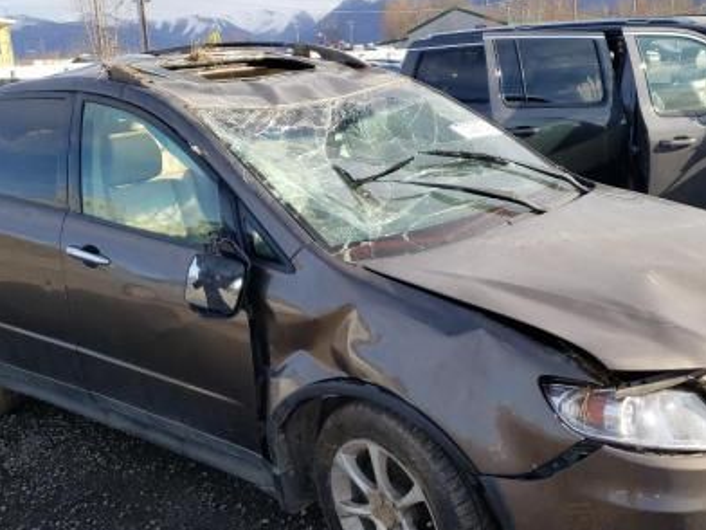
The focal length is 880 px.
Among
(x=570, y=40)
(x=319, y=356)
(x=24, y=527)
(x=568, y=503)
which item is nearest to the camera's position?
(x=568, y=503)

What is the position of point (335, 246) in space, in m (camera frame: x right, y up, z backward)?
(-0.06, 0.06, -2.85)

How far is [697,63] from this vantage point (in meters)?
6.23

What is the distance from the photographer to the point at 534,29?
6.85m

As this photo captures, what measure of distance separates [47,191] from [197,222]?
3.09 feet

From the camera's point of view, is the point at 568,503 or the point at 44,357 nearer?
the point at 568,503

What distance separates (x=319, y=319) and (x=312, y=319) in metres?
0.03

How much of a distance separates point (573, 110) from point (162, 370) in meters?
4.11

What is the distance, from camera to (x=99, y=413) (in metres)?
3.71

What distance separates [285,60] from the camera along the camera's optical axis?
13.1 feet

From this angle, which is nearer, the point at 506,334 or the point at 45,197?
the point at 506,334

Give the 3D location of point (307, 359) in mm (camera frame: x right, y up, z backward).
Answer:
(-146, -301, -2765)

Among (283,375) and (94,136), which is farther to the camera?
(94,136)

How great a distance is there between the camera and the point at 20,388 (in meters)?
4.11

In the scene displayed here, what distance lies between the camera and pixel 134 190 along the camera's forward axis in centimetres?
340

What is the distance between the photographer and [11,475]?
396cm

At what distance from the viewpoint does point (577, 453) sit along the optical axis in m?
2.24

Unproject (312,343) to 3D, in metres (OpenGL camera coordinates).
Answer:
(-0.13, -0.25, -2.75)

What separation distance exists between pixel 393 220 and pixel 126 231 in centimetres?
102

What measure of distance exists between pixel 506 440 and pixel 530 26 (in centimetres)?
522

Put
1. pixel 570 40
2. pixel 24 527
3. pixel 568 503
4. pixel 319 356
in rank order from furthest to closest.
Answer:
1. pixel 570 40
2. pixel 24 527
3. pixel 319 356
4. pixel 568 503

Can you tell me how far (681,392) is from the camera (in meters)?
2.30

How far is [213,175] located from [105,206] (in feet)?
2.10
